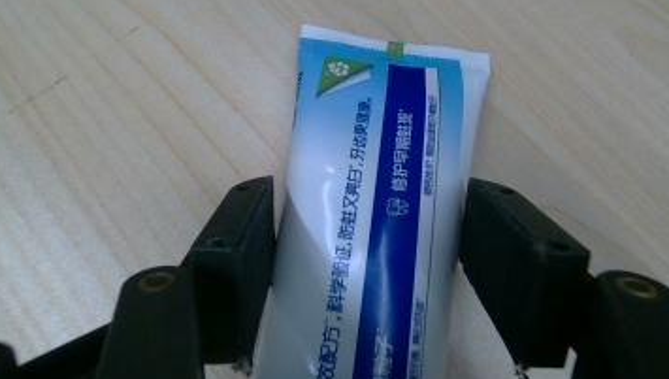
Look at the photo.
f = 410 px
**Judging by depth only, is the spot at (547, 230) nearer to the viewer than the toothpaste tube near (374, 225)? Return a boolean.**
true

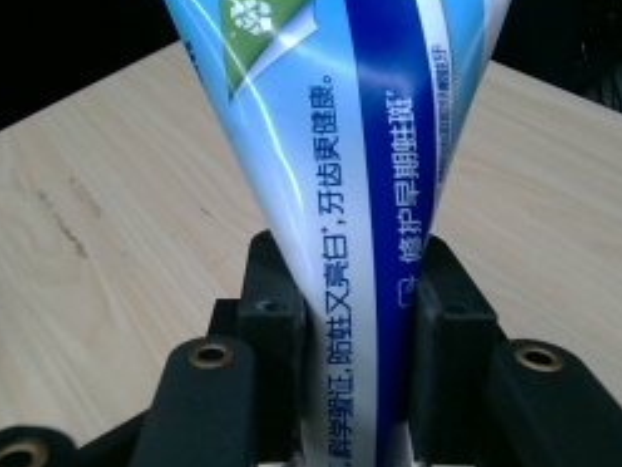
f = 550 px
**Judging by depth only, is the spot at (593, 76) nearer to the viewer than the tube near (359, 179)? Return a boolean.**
false

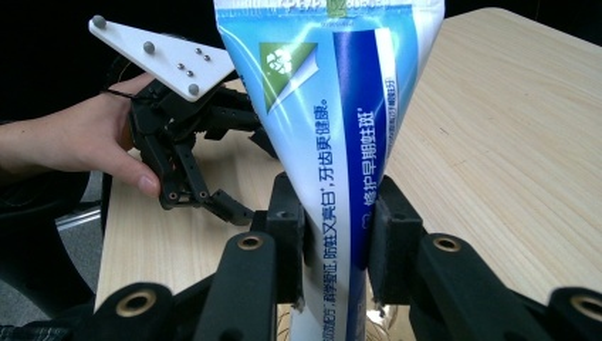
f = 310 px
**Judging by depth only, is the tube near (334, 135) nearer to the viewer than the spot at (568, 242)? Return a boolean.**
true

